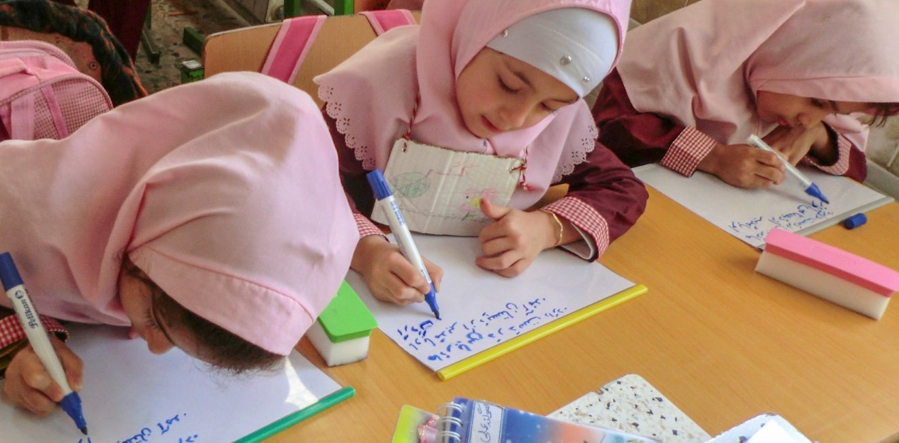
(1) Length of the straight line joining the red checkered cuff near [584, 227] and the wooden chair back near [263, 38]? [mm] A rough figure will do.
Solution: about 396 mm
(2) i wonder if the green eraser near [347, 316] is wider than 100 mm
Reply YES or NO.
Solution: NO
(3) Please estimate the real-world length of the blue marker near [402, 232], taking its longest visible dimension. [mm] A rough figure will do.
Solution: about 146 mm
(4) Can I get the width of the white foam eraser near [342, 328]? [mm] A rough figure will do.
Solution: about 47 mm
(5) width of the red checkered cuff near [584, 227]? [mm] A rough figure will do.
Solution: about 71 mm
